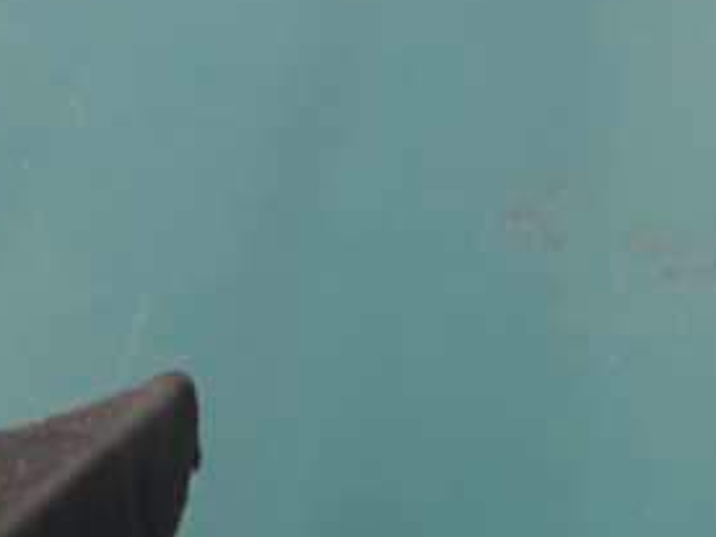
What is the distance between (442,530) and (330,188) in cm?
9.3

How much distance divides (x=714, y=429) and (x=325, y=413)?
0.08m

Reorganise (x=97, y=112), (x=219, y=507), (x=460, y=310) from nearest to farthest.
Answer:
(x=219, y=507) < (x=460, y=310) < (x=97, y=112)

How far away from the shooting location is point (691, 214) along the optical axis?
14.75 inches

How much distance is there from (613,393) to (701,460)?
0.02 meters

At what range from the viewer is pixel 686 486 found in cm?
32.1

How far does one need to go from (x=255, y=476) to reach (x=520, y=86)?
131mm

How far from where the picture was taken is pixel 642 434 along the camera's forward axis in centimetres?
33.0

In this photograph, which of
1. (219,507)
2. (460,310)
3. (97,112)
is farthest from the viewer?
(97,112)

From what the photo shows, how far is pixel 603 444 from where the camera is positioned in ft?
1.07

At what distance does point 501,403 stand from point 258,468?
5.1 cm

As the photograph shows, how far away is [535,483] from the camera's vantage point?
31.9 centimetres

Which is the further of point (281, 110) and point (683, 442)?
point (281, 110)

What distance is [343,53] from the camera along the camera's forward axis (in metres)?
0.41

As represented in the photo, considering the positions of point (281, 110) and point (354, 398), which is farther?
point (281, 110)

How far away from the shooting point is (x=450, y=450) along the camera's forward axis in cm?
32.3

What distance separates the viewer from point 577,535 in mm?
311

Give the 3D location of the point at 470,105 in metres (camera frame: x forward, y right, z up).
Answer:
(0.395, 0.026, 0.038)

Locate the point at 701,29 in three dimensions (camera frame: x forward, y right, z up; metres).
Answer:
(0.422, 0.086, 0.060)

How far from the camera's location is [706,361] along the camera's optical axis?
0.34m

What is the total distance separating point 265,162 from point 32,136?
5.1cm

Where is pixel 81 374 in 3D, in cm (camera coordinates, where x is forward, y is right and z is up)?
(33.1, -5.4, -2.1)

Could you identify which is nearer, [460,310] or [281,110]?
[460,310]
